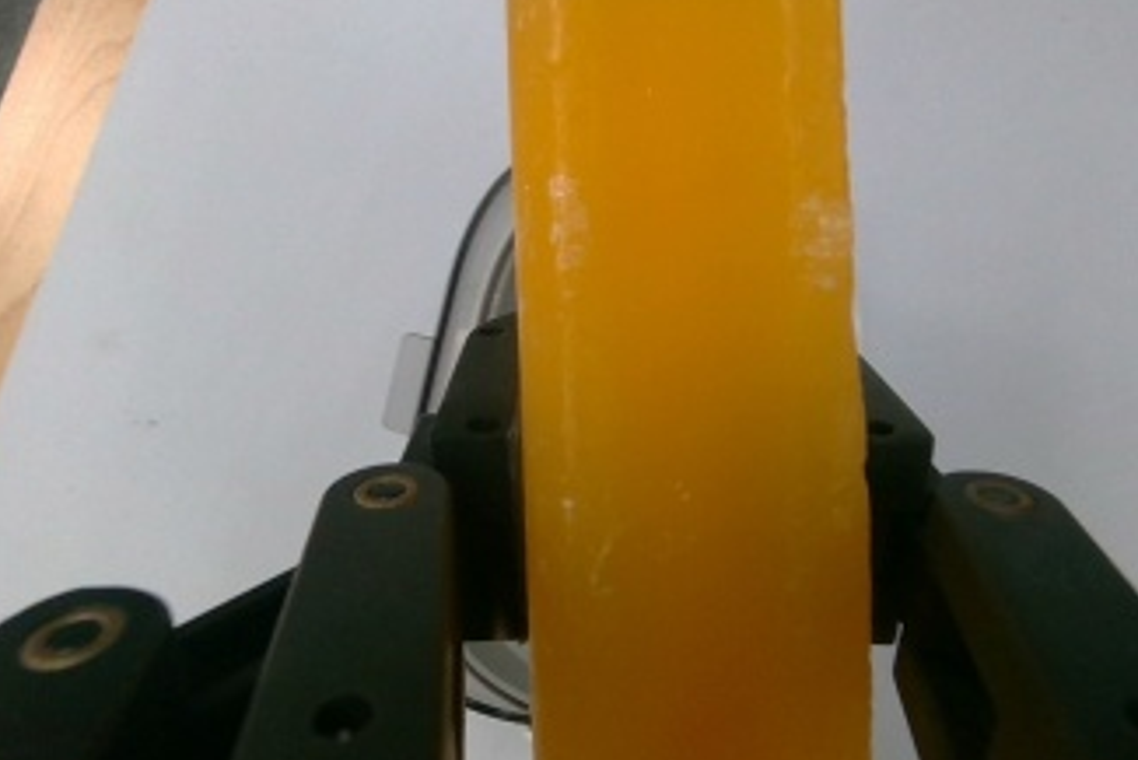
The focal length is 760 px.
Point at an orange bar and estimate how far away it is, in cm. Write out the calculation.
Location: (695, 425)
Edge pixels: (522, 400), (854, 389)
Size in the image = √((854 − 522)² + (400 − 389)²) = 332 px
Physical size ≈ 3.4 cm
Distance = focal length × physical size ÷ size in the image = 760 × 3.4 ÷ 332 = 7.8 cm
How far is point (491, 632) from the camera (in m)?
0.09
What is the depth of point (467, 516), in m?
0.09
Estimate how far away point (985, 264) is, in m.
0.20
